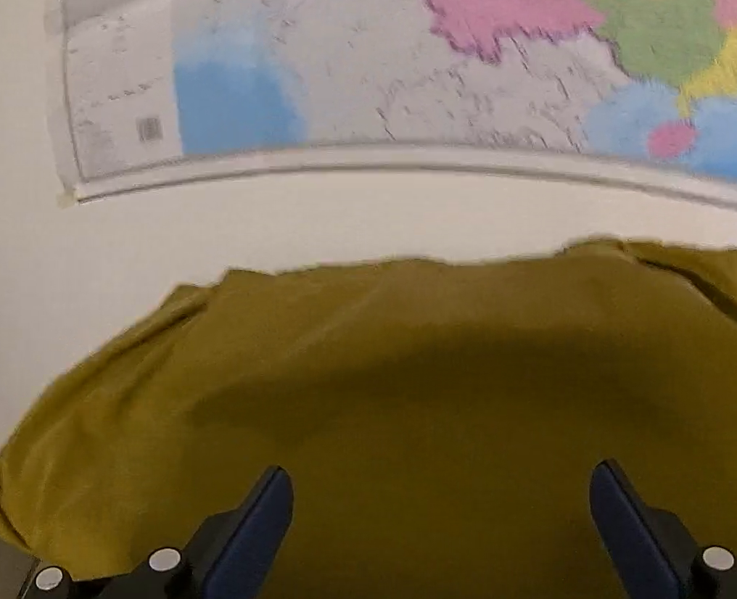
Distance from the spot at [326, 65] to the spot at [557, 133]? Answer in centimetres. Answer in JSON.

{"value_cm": 19.4}

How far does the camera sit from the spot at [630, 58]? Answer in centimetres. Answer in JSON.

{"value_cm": 25.3}

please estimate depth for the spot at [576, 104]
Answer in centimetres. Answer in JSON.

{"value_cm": 28.8}

